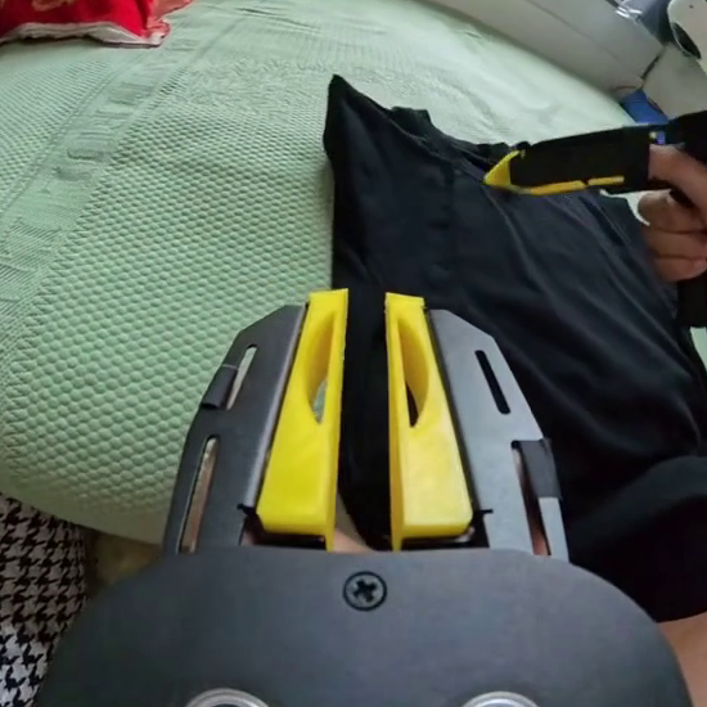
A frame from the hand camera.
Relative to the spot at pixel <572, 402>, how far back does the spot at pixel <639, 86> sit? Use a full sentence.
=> Taking the spot at pixel <572, 402> as the reference, the spot at pixel <639, 86> is farther away by 83.5 cm.
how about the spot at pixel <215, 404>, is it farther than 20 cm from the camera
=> No
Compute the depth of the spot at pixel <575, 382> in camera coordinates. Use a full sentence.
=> In camera coordinates, the spot at pixel <575, 382> has a depth of 27.0 cm.
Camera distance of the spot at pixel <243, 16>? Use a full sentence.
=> The spot at pixel <243, 16> appears at a camera distance of 43.3 cm.
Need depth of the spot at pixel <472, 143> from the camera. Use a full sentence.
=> The spot at pixel <472, 143> lies at roughly 37.7 cm from the camera.
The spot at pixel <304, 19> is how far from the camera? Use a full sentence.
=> Looking through the camera, the spot at pixel <304, 19> is about 47.6 cm away.
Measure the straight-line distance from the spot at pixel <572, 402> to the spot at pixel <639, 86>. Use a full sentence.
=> The spot at pixel <572, 402> and the spot at pixel <639, 86> are 197.6 cm apart.
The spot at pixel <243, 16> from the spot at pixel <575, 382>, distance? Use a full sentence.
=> distance from the spot at pixel <243, 16> to the spot at pixel <575, 382> is roughly 72.9 cm
